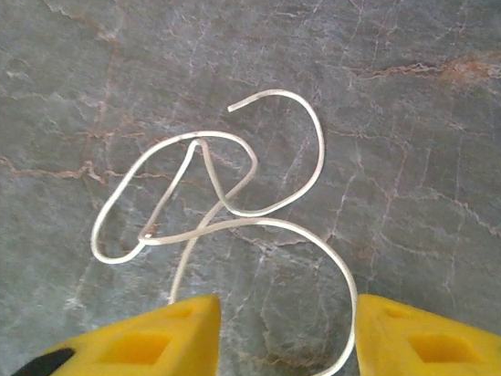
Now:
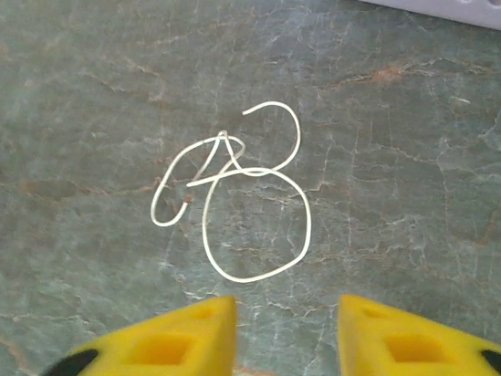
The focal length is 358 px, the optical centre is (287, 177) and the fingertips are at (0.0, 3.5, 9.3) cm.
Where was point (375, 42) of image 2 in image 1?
[457, 13]
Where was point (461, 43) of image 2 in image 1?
out of view
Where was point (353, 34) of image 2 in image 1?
out of view
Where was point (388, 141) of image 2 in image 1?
[451, 189]
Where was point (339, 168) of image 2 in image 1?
[362, 215]
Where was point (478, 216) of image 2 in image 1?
out of view
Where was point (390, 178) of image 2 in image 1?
[444, 253]
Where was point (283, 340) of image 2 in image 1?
out of view
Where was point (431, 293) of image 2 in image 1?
out of view
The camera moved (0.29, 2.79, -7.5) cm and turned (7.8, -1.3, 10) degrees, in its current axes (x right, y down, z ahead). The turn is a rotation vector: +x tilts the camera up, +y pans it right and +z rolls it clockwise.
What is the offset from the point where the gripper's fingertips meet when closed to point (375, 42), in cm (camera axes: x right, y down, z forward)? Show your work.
In image 1: (457, 13)
Lens distortion: small
Corrected for the turn = (457, 13) rotated by (-7.8, 1.3, -10) degrees = (432, 41)
Parallax in x = 432 - 375 = 57 px
Pixels from centre = 432 - 287 = 145 px
Depth = (focal length × move right - pixels from centre × move ahead) / parallax = (358 × 0.29 - 145 × (-7.5)) / 57 = (103.82 - (-1087.5)) / 57 = 1191.32 / 57 = 20.9 cm
Right of the camera = (x - centre x) × depth / focal length = (375 - 287) × 20.9 / 358 = 5.1 cm
Down from the camera = (y - centre y) × depth / focal length = (42 - 177) × 20.9 / 358 = -7.9 cm
From the fingertips = (right, down, depth) - fingertips = (5.1, -7.9, 20.9) - (0.0, 3.5, 9.3) = (5.1, -11.4, 11.6) cm
Would the fingertips close on that exact spot? no
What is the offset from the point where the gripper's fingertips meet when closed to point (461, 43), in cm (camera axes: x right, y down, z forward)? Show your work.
In image 1: out of view, so can't triangulate
Depth ≈ 19.1 cm
Right of the camera ≈ 9.4 cm
Down from the camera ≈ -7.3 cm
From the fingertips = (right, down, depth) - fingertips = (9.4, -7.3, 19.1) - (0.0, 3.5, 9.3) = (9.4, -10.8, 9.8) cm
Would the fingertips close on that exact spot? no
